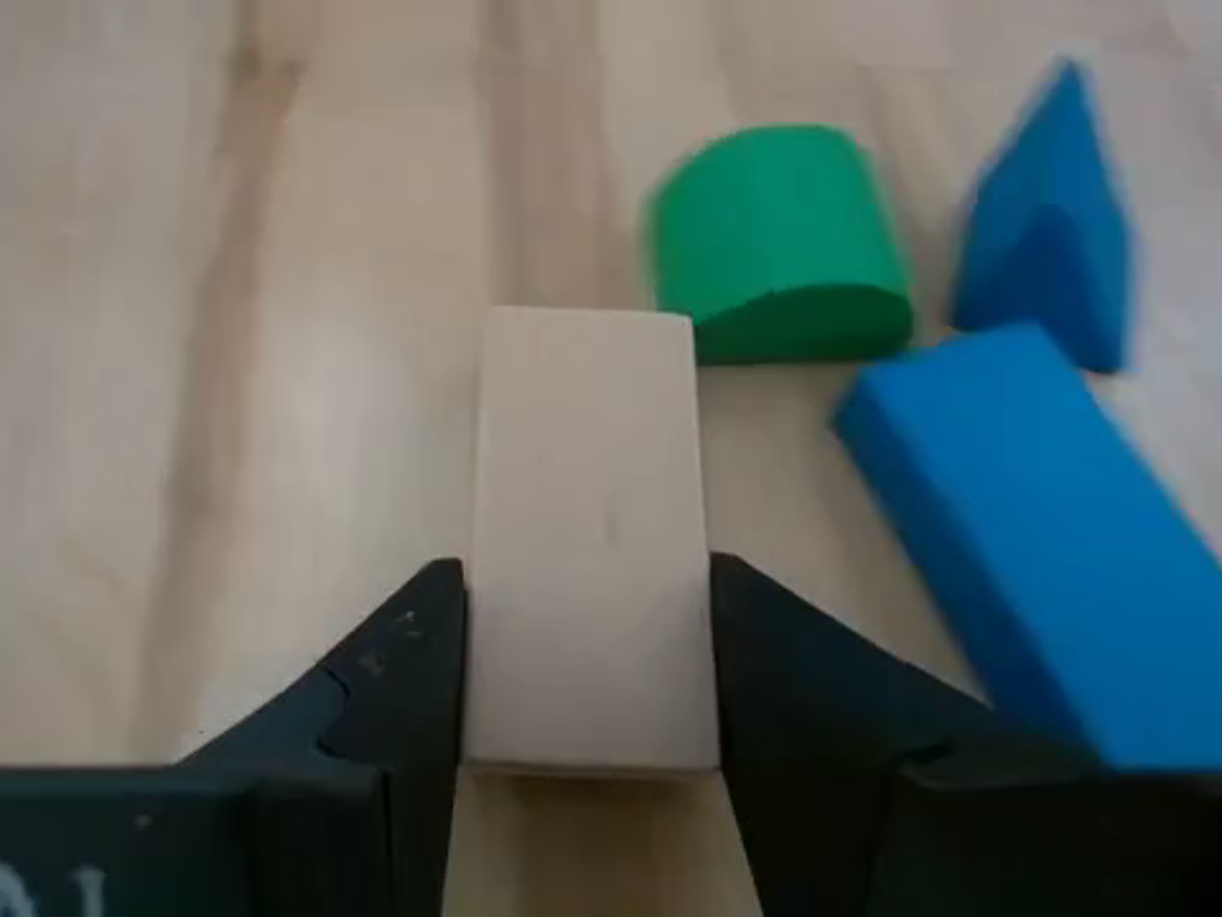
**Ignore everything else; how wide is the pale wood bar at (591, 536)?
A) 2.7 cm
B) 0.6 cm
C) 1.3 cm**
A) 2.7 cm

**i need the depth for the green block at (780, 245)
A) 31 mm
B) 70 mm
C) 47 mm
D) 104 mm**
D) 104 mm

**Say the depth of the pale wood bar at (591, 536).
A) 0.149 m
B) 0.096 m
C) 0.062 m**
B) 0.096 m

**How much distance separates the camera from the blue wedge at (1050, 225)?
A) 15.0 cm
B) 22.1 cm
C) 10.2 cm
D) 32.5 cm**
C) 10.2 cm

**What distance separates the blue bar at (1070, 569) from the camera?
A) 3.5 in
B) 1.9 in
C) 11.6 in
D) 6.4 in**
A) 3.5 in

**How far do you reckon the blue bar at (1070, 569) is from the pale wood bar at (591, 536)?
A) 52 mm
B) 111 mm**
A) 52 mm

